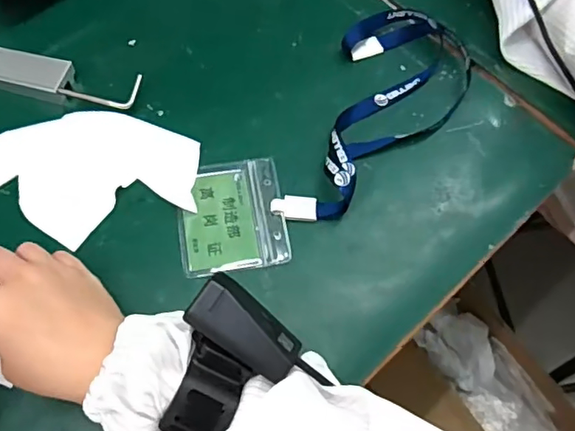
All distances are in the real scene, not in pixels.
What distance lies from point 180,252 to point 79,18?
28.6cm

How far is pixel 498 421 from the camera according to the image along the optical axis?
874mm

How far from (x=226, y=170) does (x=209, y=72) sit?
0.111m

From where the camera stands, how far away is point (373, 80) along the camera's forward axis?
0.506 meters

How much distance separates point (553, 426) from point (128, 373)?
0.828 metres

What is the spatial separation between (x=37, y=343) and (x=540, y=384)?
80.2 centimetres

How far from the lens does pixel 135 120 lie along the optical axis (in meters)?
0.467

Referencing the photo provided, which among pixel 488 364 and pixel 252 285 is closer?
pixel 252 285

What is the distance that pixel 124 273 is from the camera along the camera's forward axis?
1.351 ft

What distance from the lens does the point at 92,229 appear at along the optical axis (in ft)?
1.402

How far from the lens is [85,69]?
1.633 ft

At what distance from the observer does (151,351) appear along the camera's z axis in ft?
0.988

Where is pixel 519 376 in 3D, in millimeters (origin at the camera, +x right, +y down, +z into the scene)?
(381, 264, 869)

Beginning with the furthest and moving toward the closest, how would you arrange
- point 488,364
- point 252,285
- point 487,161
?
1. point 488,364
2. point 487,161
3. point 252,285

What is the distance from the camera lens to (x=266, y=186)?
0.445m

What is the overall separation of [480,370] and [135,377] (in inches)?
29.99

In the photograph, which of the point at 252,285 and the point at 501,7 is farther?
the point at 501,7

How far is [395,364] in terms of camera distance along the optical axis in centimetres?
86.7

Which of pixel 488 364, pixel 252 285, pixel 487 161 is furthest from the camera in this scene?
pixel 488 364

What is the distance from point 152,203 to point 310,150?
0.472 ft

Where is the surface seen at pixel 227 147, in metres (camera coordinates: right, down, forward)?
(-0.053, -0.060, 0.466)

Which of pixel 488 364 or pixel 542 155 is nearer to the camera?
pixel 542 155

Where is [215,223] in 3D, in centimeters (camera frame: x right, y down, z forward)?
(-5.9, 0.7, 43.2)
